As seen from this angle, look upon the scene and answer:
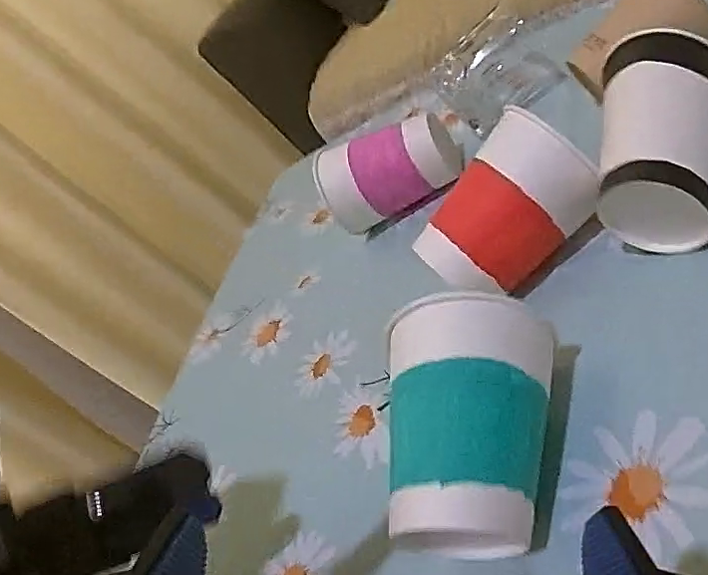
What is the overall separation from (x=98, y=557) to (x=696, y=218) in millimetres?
260

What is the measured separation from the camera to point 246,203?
1.271m

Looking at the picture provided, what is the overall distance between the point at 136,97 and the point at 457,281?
1.044 metres

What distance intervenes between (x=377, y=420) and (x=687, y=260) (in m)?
0.185

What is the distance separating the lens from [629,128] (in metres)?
0.244

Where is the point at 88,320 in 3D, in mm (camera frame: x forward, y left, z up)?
(985, 457, -47)

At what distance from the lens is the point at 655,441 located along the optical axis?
0.207 metres

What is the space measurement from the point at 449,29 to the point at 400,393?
0.774 m

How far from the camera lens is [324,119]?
3.395 feet

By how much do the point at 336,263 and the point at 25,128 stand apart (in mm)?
788

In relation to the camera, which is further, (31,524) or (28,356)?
(28,356)

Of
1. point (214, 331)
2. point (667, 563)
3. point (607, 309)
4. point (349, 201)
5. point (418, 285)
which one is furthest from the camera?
point (214, 331)

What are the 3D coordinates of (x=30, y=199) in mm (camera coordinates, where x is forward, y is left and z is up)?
(944, 554, 164)

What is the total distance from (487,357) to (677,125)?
0.132 meters

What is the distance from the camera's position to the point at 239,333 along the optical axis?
0.541m

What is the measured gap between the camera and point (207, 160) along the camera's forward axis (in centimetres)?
122.9

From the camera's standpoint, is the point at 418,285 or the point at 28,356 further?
the point at 28,356

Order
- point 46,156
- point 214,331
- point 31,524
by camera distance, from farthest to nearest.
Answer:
point 46,156 → point 214,331 → point 31,524

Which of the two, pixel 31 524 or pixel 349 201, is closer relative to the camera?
pixel 31 524

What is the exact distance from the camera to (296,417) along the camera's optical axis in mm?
393

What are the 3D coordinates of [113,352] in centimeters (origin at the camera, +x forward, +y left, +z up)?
(100.0, 41.7, -10.3)

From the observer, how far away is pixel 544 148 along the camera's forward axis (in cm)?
27.5

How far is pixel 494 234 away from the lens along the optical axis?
11.32 inches
